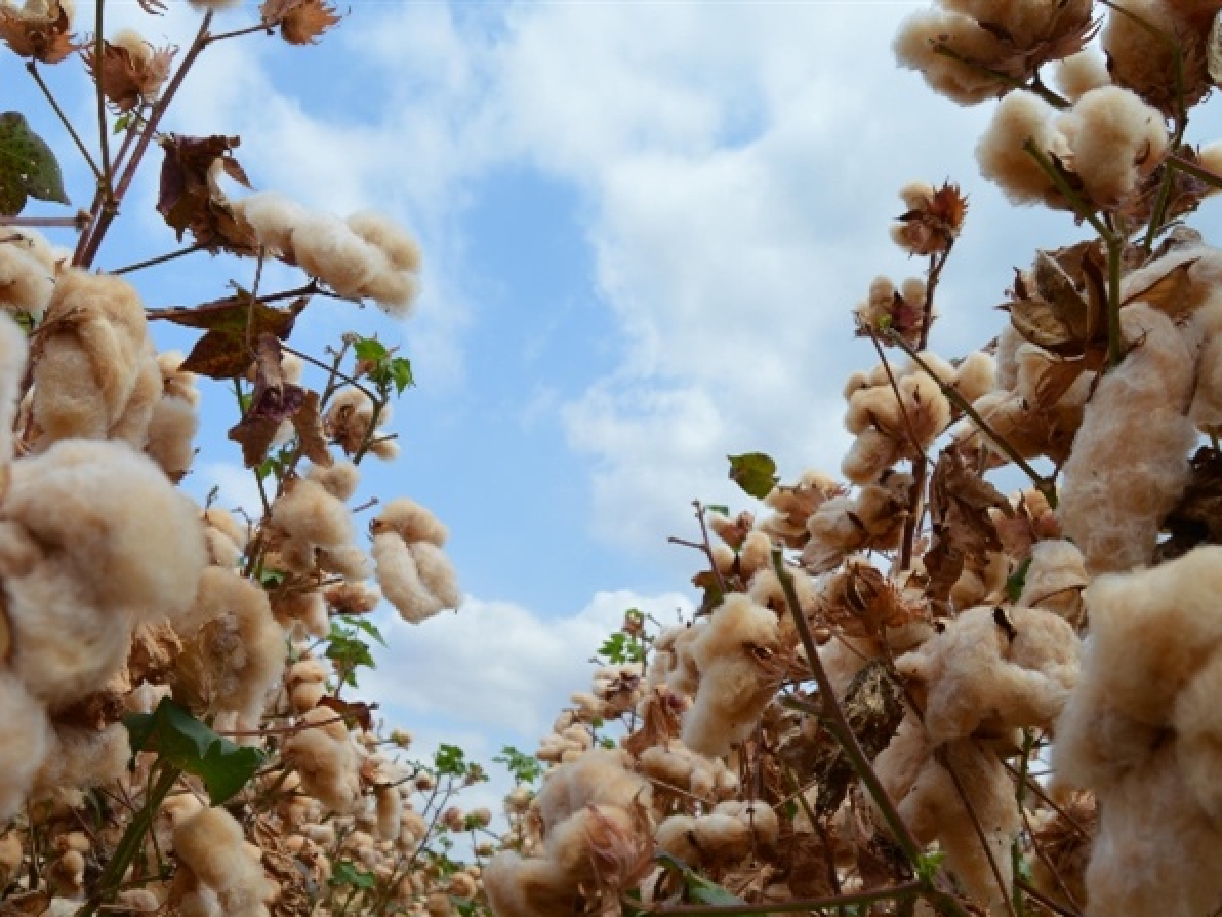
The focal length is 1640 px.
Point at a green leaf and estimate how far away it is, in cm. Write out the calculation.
Location: (193, 749)
Endpoints: (126, 716), (251, 778)
Size in pixels = sqrt((251 - 126)**2 + (778 - 716)**2) = 140 px
True size ~ 4.0 cm
Depth = focal length * true size / size in pixels = 1640 * 4.0 / 140 = 46.9 cm
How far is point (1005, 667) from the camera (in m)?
0.399
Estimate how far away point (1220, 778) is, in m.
0.281
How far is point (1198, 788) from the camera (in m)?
0.286
